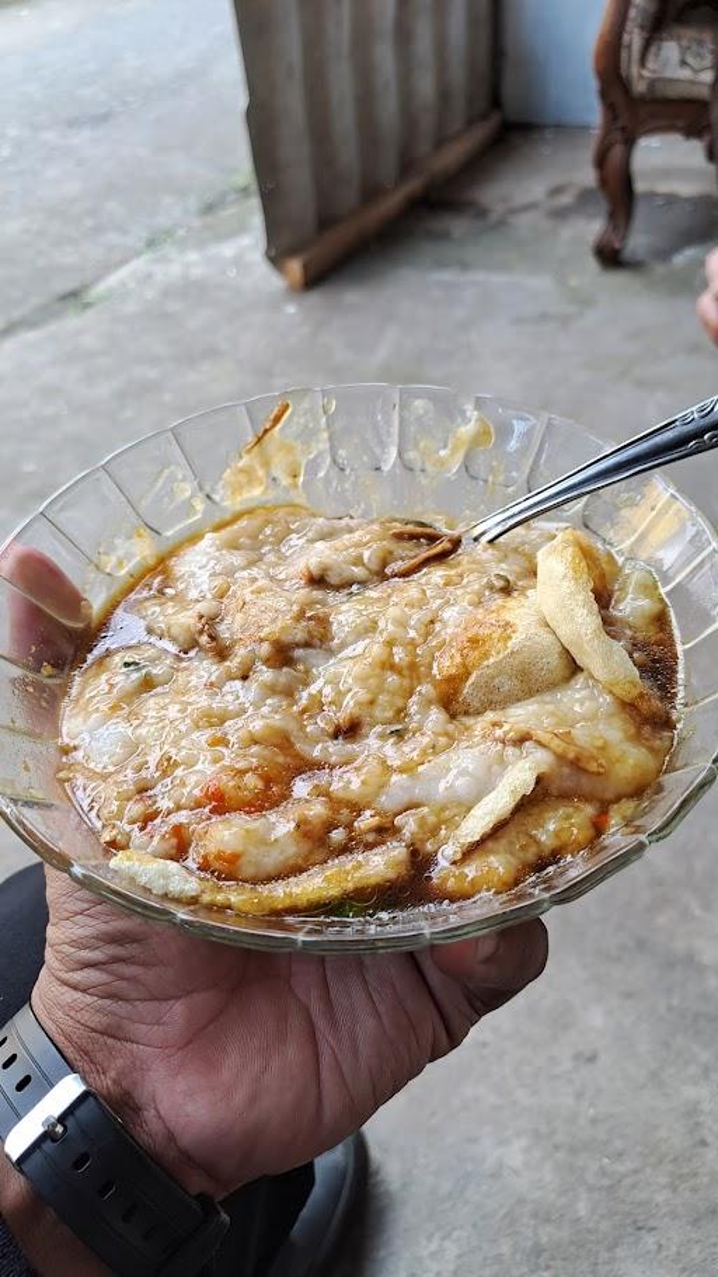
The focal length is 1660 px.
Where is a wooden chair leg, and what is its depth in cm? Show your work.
Location: (614, 187)
Opposite edges: (613, 265), (614, 111)
Size in pixels = √((614 - 613)² + (265 - 111)²) = 154 px
True size ≈ 23.4 cm
Depth = focal length × true size / size in pixels = 1660 × 23.4 / 154 = 252.2 cm
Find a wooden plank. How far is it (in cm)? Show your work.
Location: (386, 206)
Opposite edges: (288, 279), (498, 119)
Size in pixels = √((498 - 288)² + (279 - 119)²) = 264 px
True size ≈ 44.9 cm
Depth = focal length × true size / size in pixels = 1660 × 44.9 / 264 = 282.3 cm
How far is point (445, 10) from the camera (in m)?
2.885
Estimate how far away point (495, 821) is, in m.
0.853
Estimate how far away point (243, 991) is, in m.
0.999
